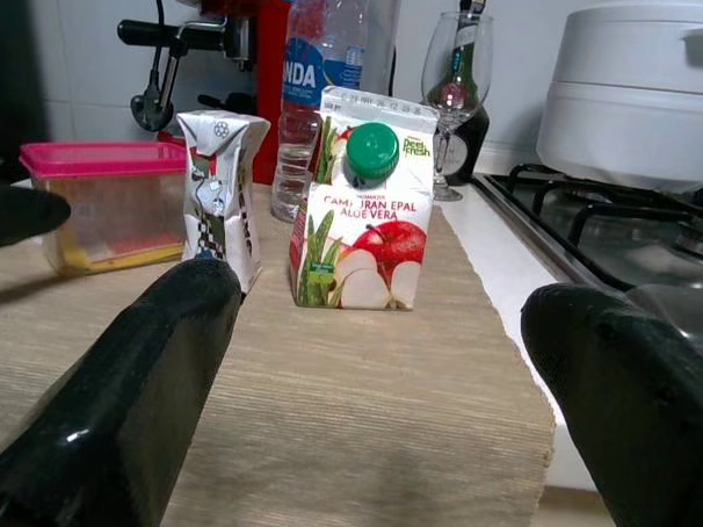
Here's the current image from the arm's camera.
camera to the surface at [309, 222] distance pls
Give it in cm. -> 25.0
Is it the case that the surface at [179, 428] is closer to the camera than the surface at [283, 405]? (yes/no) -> Yes.
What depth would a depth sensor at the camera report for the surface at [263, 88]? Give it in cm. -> 48.3
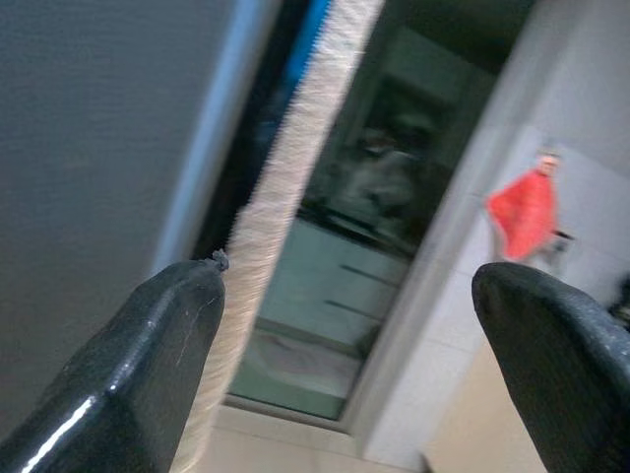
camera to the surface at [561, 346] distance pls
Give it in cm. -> 6.7
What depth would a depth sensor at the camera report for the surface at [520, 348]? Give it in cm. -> 8.1
